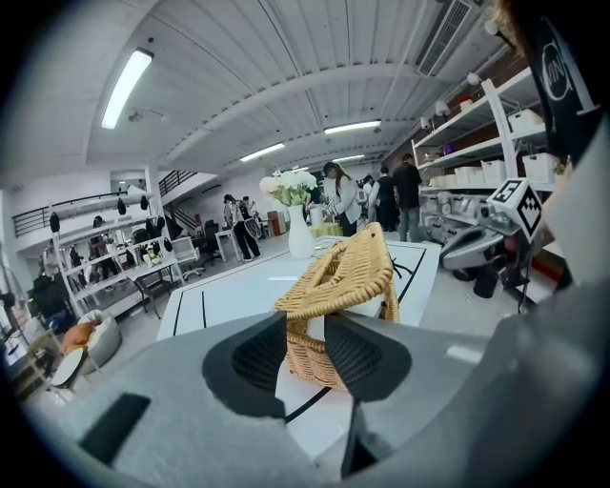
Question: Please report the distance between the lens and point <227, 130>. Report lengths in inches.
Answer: Roughly 92.2 inches from the viewpoint.

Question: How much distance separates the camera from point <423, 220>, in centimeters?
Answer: Somewhere near 217.3 centimeters.

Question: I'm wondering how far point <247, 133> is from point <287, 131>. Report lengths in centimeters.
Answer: Looks like 97.1 centimeters.

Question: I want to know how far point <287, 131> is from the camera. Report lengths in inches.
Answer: Depth: 118.6 inches.

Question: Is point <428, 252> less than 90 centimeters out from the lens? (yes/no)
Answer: yes

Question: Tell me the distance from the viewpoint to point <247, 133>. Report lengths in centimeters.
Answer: I'd say 273.6 centimeters.

